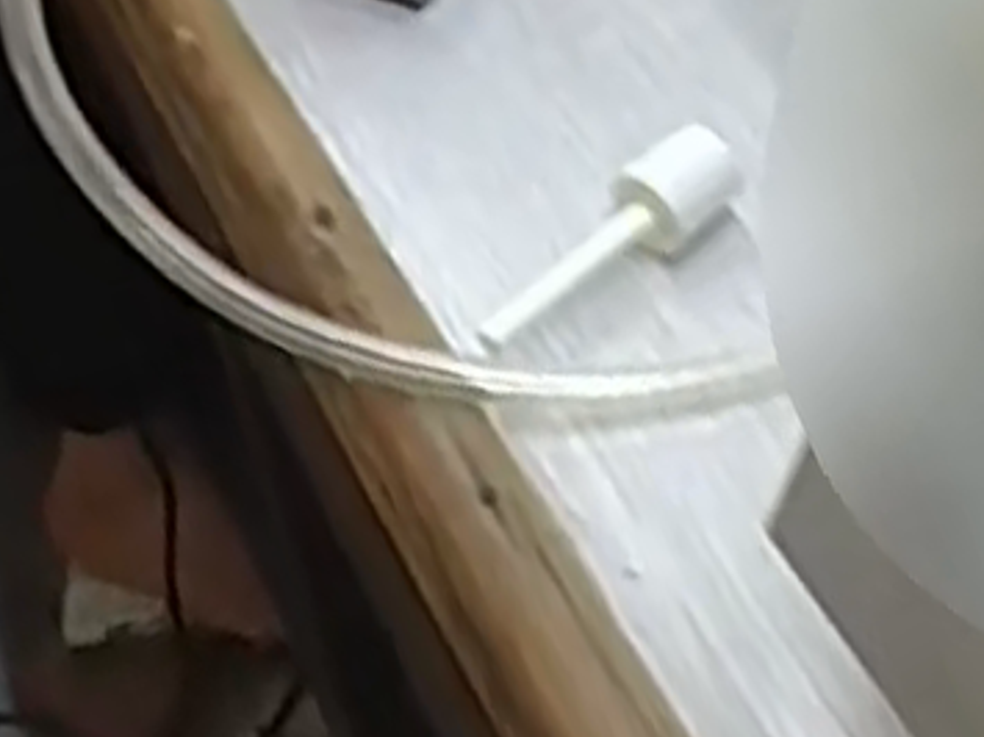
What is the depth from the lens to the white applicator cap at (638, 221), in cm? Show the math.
Edges: (710, 128), (487, 351)
True size parallel to the image plane: about 6.1 cm
Size in pixels = sqrt((710 - 487)^2 + (351 - 128)^2) = 315 px
Focal length: about 1830 px
Distance = focal length * true size / size in pixels = 1830 * 6.1 / 315 = 35.4 cm
